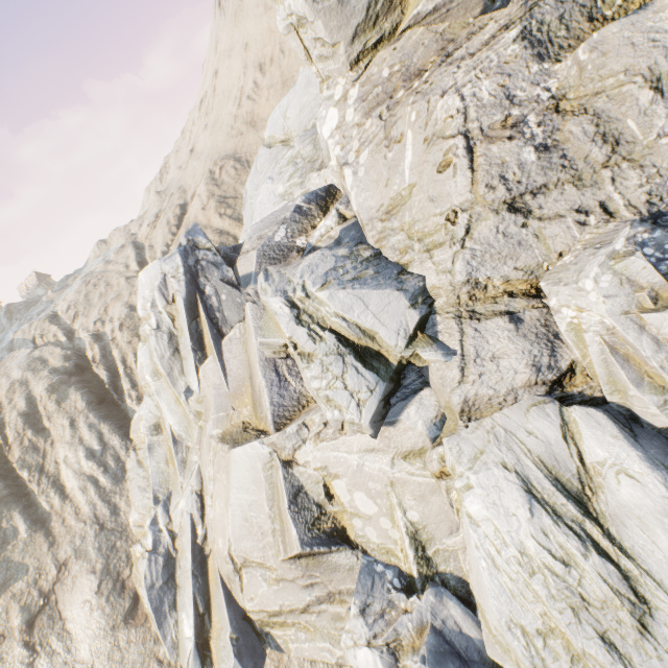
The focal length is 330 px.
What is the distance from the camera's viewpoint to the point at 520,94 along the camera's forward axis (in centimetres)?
834

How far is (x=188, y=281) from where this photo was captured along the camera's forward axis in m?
14.1

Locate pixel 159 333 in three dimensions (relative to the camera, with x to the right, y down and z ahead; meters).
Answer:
(-8.07, -0.02, 15.41)

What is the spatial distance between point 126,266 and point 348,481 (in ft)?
106

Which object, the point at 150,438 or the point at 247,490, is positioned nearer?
the point at 247,490

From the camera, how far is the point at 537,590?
7016 millimetres

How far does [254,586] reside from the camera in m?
12.0

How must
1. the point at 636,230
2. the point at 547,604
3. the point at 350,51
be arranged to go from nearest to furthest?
the point at 636,230 → the point at 547,604 → the point at 350,51

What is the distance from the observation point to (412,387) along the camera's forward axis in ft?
32.2

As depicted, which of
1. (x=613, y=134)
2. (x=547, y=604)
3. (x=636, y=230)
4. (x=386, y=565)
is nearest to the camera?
(x=636, y=230)

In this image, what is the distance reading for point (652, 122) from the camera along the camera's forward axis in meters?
7.20

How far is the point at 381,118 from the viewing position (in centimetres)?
1070

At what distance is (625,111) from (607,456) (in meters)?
7.56

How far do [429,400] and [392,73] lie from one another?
33.7 feet

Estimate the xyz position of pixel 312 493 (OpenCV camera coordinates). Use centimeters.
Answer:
(-71, 528, 1107)

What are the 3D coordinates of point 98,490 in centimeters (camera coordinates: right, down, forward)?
(-1281, 849, 1817)

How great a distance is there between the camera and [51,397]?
888 inches

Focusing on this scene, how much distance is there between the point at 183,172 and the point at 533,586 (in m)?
48.9

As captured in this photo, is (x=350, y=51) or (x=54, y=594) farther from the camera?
(x=54, y=594)

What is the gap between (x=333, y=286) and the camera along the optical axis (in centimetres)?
990

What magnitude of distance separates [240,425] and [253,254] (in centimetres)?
675

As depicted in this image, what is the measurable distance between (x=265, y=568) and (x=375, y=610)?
14.0 ft
